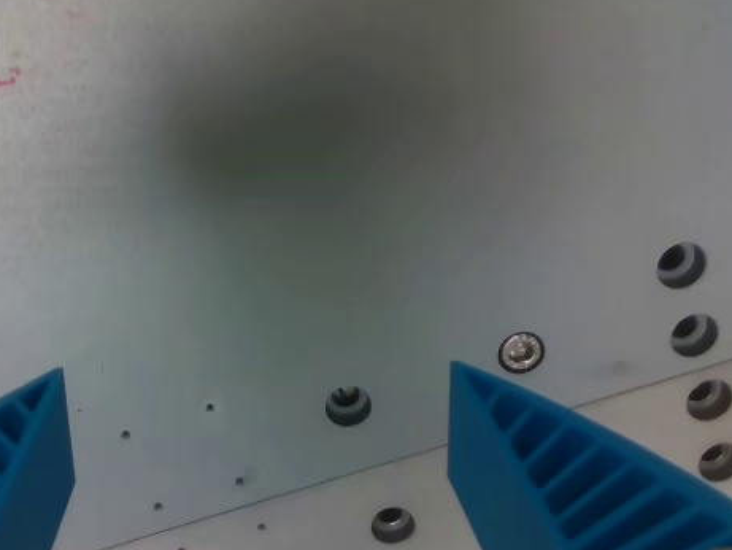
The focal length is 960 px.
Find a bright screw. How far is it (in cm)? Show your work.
Pixel: (523, 352)
Endpoints: (499, 352), (543, 352)
Size in the image = 543 - 499 = 44 px
Real size: about 1.6 cm
Depth = focal length * real size / size in the image = 960 * 1.6 / 44 = 34.9 cm
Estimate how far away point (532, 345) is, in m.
0.36
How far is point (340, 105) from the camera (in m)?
0.33
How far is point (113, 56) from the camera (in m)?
0.32
